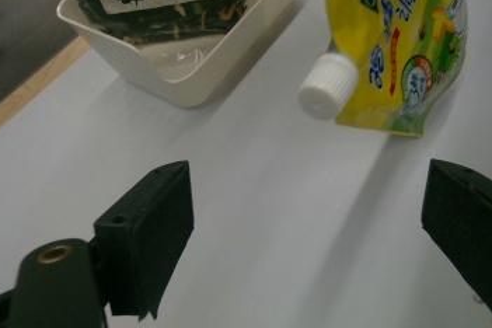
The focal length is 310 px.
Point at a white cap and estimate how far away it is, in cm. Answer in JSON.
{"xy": [330, 86], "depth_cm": 11.6}
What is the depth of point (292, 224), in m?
0.250
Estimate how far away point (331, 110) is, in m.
0.121
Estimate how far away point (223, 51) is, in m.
0.298
